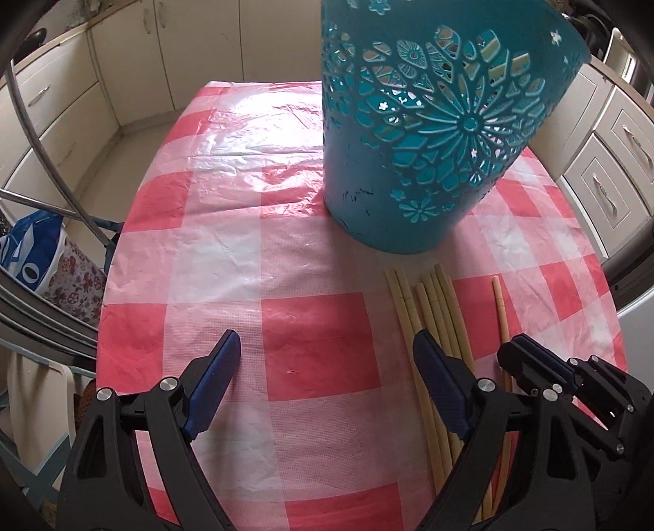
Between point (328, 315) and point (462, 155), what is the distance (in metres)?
0.101

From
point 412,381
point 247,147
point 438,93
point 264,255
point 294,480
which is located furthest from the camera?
point 247,147

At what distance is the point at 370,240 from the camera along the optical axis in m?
0.152

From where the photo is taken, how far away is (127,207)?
0.693 m

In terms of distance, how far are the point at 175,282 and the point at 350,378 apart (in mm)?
112

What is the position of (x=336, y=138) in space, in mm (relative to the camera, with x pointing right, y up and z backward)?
(5, 62, -111)

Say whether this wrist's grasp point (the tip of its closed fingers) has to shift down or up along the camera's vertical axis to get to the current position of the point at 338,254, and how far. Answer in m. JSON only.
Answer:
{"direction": "up", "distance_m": 0.042}

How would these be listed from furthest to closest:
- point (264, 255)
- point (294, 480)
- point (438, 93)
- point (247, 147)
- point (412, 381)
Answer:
point (247, 147) → point (264, 255) → point (412, 381) → point (294, 480) → point (438, 93)

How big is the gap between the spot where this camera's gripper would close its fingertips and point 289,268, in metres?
0.041

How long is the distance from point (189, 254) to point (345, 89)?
0.126m

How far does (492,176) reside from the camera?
94 millimetres

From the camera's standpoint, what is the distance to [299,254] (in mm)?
149

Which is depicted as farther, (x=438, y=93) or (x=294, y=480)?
(x=294, y=480)

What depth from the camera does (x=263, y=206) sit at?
164mm

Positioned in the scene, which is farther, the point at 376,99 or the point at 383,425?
the point at 383,425

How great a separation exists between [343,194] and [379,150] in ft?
0.144

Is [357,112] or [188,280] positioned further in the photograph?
[188,280]

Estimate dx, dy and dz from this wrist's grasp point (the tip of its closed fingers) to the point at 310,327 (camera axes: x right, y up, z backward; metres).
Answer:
(-0.008, 0.003, 0.003)

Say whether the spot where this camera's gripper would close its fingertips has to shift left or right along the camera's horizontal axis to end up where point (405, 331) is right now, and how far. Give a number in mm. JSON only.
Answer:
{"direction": "right", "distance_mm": 44}

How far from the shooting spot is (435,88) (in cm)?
6.1

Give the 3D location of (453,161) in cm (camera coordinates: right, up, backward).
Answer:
(5.1, 4.2, -8.5)

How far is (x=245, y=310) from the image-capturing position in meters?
0.128

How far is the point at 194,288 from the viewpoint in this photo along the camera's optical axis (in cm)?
13.0

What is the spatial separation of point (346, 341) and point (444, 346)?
5.8 cm

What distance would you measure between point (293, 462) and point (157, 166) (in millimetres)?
242

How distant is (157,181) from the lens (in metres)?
0.167

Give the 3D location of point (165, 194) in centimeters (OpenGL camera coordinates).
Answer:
(-12.4, 5.6, -16.2)
